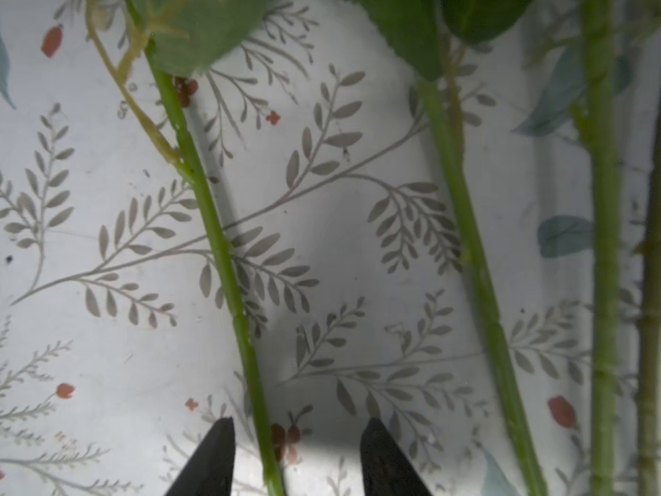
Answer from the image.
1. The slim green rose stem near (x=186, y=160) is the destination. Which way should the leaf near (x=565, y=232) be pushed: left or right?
left
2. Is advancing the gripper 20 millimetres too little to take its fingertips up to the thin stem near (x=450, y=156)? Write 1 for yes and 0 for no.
1
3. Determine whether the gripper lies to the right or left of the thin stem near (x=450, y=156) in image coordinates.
left
